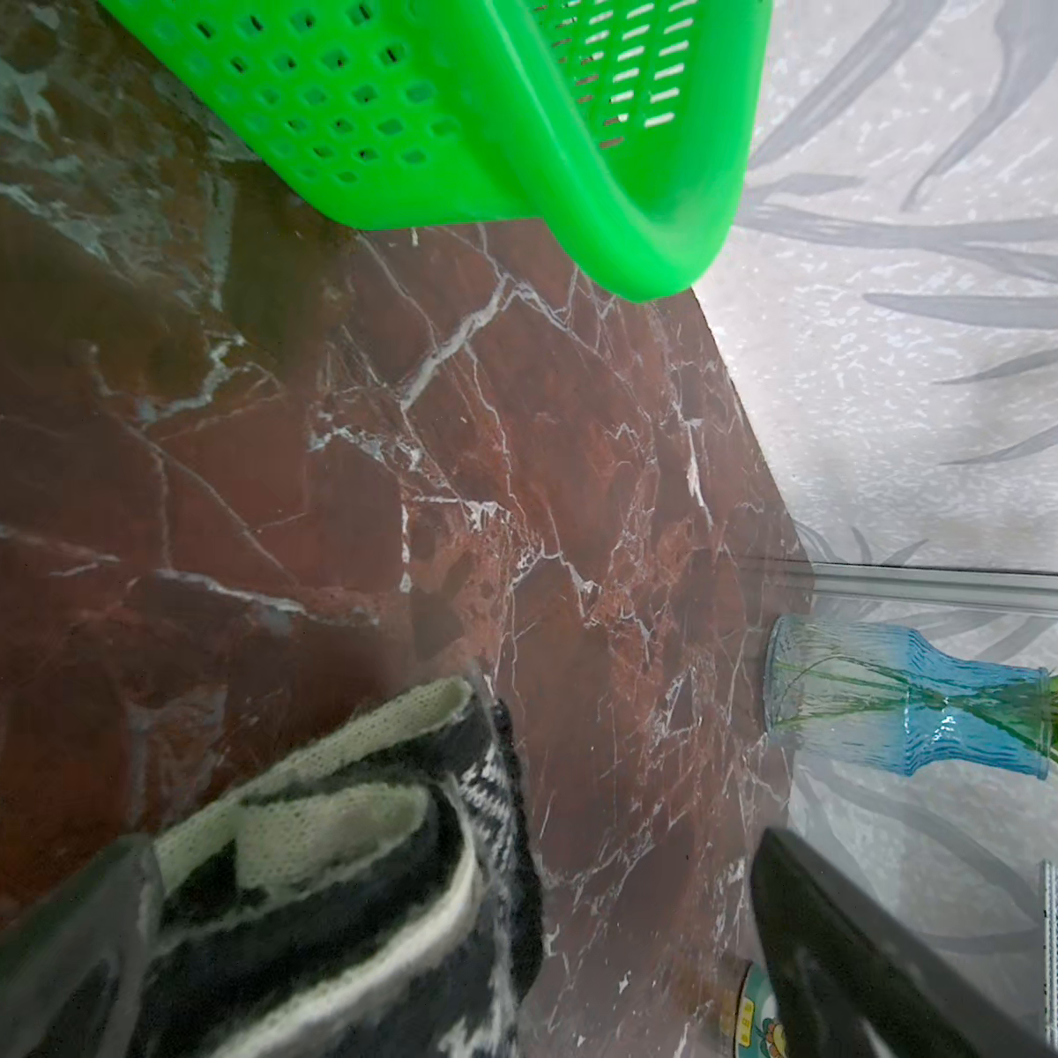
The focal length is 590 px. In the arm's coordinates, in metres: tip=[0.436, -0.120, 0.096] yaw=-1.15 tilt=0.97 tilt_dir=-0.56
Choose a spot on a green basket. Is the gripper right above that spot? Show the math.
Green basket: pixel (425, 112)
Going straight down, the gripper lands at: (200, 746)
Error right in the image ≈ 0.006 m
Error up in the image ≈ 0.122 m
Image right, in the arm's axes = (cos(yaw), sin(yaw)) = (cos(-1.15), sin(-1.15)) = (0.408, -0.913)
Image up, in the arm's axes = (-sin(yaw), cos(yaw)) = (0.913, 0.408)
Move = error right · image right + error up · image up = 0.006 · (0.408, -0.913) + 0.122 · (0.913, 0.408) = (0.114, 0.044) m
Goal = tip + move = (0.436, -0.120) + (0.114, 0.044) = (0.550, -0.076) m
Distance to move = √(0.114² + 0.044²) = 0.122 m
Lined up (within 0.02 m)? 0.122 ≥ 0.02, so no
